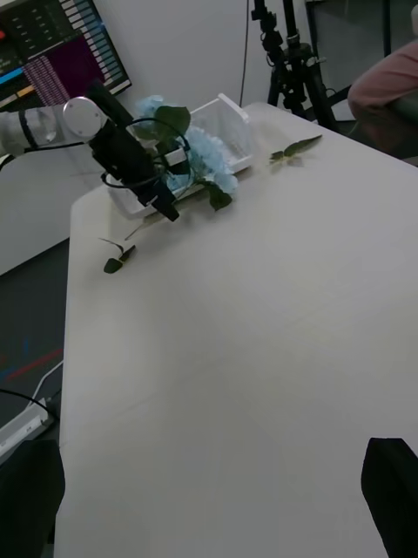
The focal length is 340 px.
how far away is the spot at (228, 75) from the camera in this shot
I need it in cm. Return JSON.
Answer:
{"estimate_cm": 233.5}
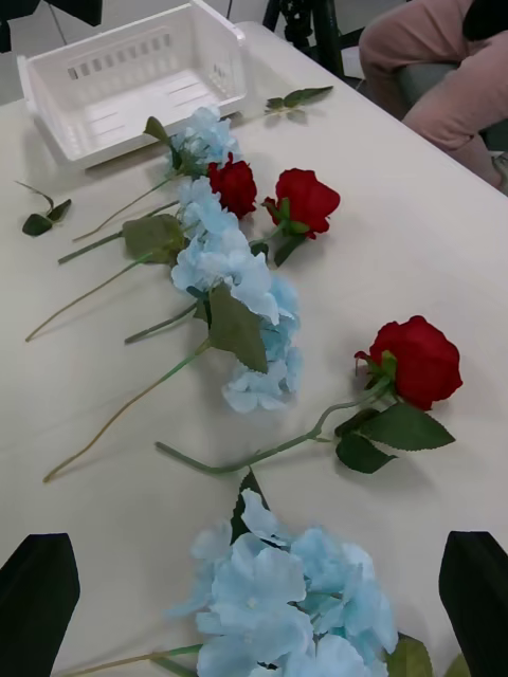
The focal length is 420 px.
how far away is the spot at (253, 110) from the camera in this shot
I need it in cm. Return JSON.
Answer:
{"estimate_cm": 76.4}
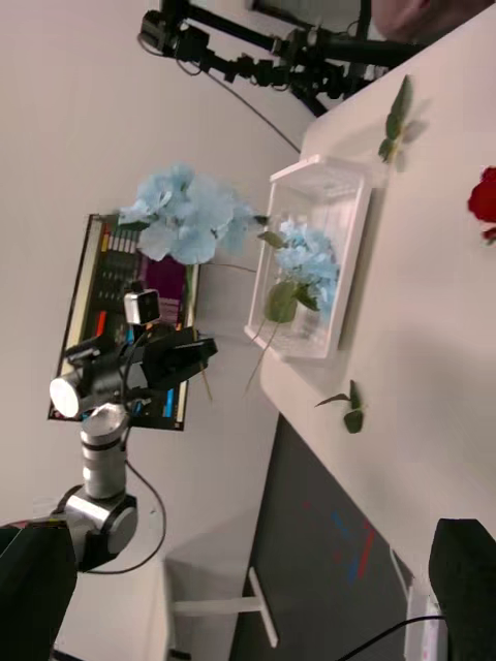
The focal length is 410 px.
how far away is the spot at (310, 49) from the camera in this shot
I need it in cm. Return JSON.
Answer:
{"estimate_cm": 106.4}
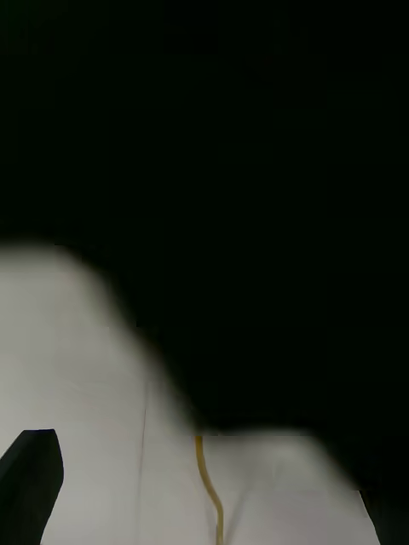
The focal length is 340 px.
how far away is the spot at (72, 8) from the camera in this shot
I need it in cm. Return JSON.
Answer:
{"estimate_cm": 13.1}
